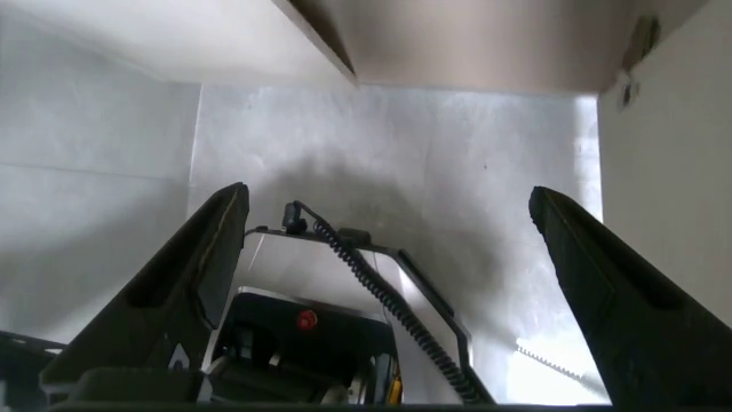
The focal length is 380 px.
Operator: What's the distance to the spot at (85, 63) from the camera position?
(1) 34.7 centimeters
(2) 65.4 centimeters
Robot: (2)
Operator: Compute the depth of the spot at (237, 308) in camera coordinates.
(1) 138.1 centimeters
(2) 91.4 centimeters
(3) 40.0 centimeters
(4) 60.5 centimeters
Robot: (4)
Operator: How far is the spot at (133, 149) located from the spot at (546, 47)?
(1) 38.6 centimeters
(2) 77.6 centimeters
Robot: (2)
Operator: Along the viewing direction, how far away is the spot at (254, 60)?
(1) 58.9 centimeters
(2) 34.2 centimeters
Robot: (1)
